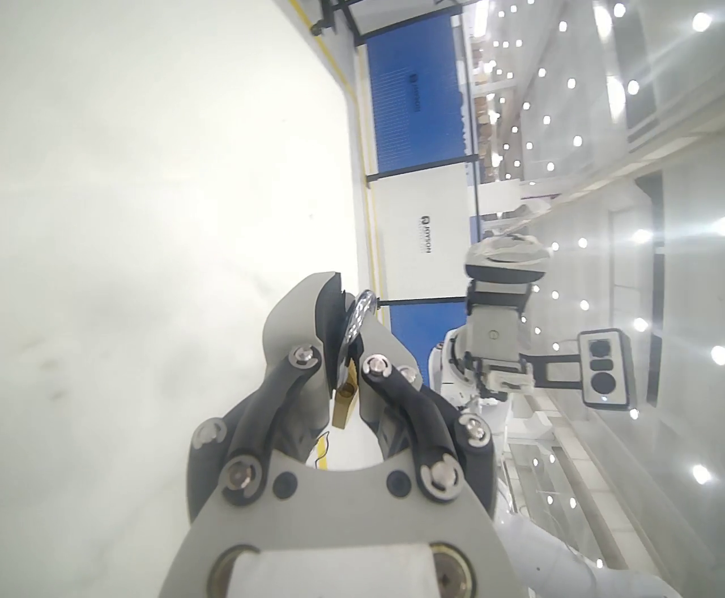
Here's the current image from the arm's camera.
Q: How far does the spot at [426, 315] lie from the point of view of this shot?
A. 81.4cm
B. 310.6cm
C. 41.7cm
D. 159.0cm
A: B
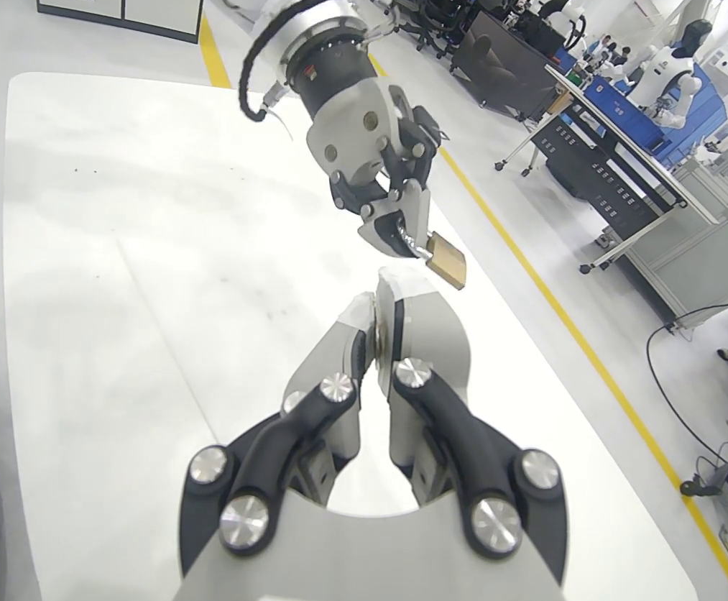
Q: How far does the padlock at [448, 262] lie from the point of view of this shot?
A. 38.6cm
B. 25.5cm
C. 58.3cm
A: B
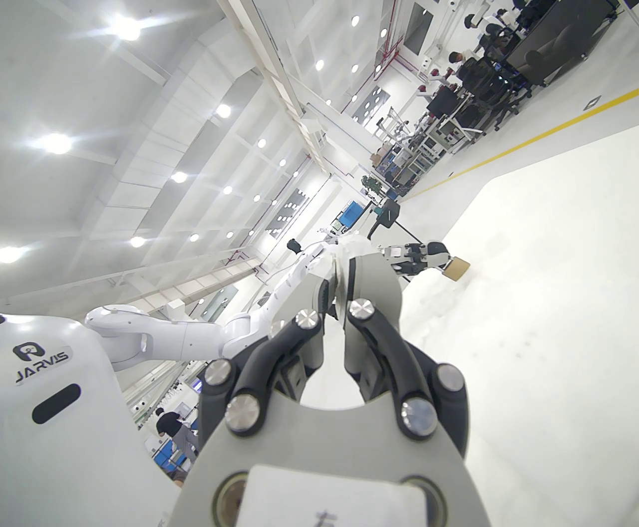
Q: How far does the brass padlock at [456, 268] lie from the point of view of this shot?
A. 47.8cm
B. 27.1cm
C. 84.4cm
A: A
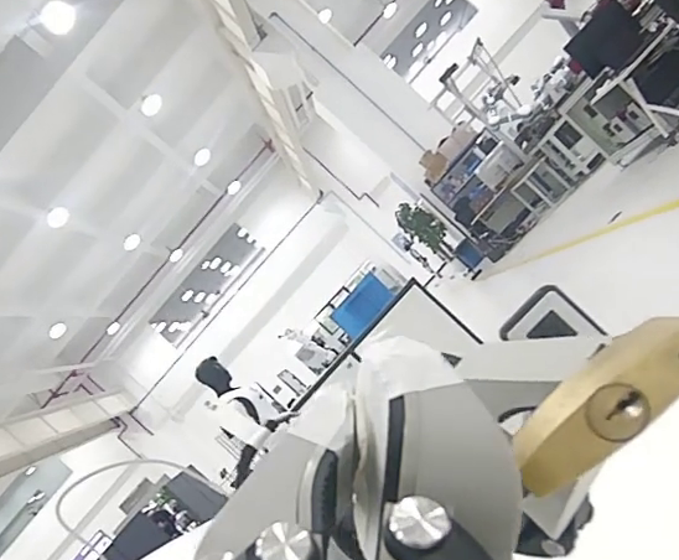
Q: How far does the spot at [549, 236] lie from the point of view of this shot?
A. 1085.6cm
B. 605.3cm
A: B
